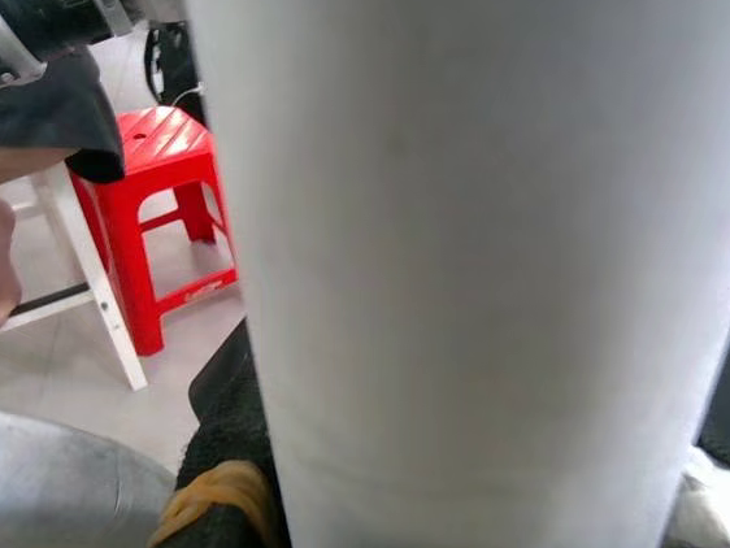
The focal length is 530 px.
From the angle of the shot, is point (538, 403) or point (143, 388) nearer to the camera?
point (538, 403)

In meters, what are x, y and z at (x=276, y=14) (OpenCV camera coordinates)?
(-0.007, -0.021, 0.043)

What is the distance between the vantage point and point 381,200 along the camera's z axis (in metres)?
0.045

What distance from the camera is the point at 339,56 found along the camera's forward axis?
0.138 feet

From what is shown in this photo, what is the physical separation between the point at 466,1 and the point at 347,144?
0.014 meters

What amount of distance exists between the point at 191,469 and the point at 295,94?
5.1 centimetres

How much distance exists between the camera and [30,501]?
316 millimetres

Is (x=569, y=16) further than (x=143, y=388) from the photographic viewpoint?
No

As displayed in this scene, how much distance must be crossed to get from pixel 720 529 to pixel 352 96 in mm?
64

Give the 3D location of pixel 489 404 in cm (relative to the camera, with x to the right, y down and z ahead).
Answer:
(1.2, 1.3, 5.1)

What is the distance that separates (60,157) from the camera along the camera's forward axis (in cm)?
72.7

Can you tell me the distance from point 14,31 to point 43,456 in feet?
0.789

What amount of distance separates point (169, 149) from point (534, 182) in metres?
1.074

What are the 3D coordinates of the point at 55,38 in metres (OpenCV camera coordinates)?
(-0.143, -0.109, 0.247)

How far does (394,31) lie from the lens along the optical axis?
0.040 m

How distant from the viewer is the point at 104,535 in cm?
35.4

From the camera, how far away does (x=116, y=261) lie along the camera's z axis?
1.039 metres

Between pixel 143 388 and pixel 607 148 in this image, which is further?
pixel 143 388

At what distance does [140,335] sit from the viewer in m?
1.146

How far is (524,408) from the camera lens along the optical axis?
5.1cm
